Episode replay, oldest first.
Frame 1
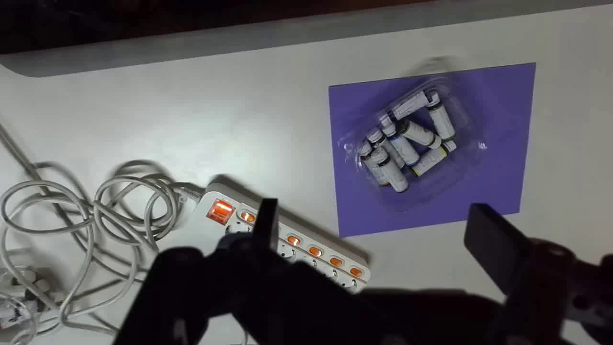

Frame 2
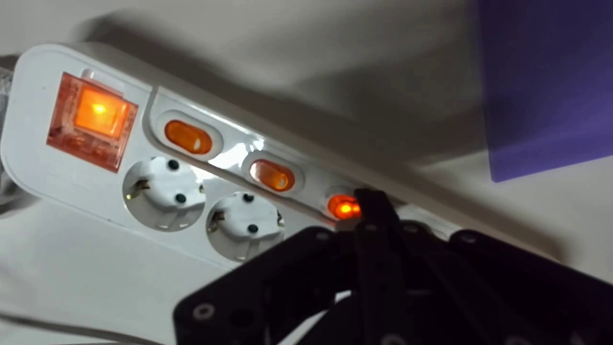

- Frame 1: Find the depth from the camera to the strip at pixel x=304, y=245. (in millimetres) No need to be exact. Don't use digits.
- Five hundred seventy-three millimetres
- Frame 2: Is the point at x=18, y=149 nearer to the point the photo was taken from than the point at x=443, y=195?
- Yes
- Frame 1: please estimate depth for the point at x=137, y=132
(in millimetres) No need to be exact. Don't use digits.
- Five hundred thirteen millimetres
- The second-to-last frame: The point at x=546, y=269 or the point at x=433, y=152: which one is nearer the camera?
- The point at x=546, y=269
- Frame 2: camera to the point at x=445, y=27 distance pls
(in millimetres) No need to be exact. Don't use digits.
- One hundred seventy-five millimetres
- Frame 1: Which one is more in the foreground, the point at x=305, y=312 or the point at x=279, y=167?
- The point at x=305, y=312
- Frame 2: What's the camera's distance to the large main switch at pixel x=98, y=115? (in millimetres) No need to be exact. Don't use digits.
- One hundred fifty-two millimetres
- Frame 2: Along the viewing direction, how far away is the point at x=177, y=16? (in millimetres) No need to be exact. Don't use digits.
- One hundred seventy-three millimetres
